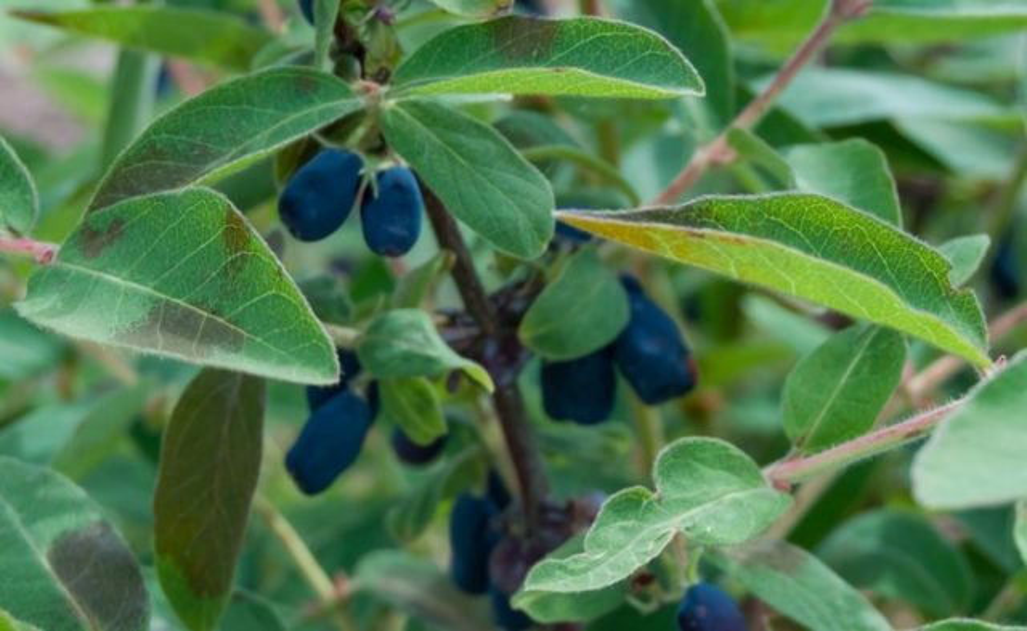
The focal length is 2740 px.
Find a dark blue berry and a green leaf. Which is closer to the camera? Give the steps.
Dark blue berry: at (652, 350), depth ≈ 40.2 cm
Green leaf: at (811, 260), depth ≈ 31.9 cm
Comparison: 31.9 < 40.2
Answer: green leaf
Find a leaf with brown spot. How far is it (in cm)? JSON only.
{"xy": [182, 291], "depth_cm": 33.4}
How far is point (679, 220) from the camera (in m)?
0.324
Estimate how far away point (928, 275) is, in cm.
33.2
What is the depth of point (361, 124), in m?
0.370
